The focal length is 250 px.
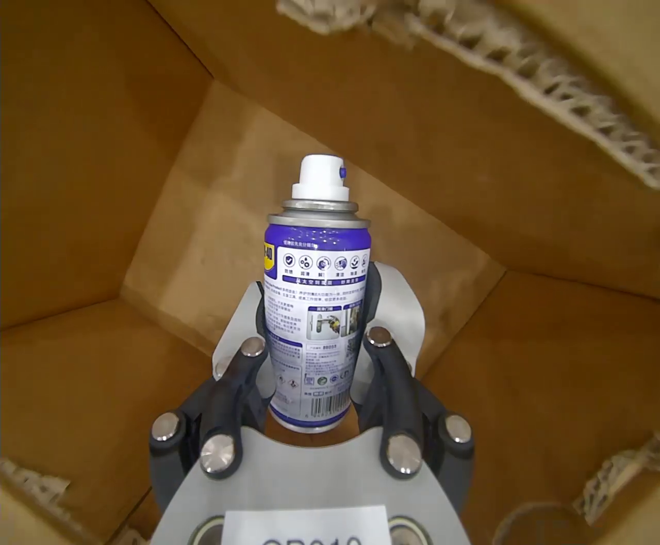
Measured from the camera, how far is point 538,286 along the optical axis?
0.169 meters

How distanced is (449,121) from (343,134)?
0.085 metres

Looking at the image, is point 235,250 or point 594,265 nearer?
point 594,265

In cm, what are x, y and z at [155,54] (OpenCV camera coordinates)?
(-10.6, -13.8, 14.6)

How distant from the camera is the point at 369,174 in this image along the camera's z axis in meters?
0.198

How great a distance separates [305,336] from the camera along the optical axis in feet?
0.326

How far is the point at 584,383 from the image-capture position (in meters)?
0.113

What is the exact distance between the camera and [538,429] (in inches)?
4.76

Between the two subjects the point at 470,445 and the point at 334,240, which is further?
the point at 334,240

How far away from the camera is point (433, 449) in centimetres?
6.5

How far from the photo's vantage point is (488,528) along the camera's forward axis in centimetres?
11.4

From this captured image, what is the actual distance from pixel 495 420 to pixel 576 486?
0.172 feet

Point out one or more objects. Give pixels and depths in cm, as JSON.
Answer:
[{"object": "spray can", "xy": [314, 269], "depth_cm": 9.2}, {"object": "open cardboard box", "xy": [77, 155], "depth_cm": 14.1}]

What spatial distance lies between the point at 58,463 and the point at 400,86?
0.766 feet

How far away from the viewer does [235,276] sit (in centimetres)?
22.8

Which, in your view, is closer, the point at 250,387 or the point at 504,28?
the point at 504,28

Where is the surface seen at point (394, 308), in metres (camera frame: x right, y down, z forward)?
(0.027, 0.014, 0.094)

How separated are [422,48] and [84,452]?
9.27 inches
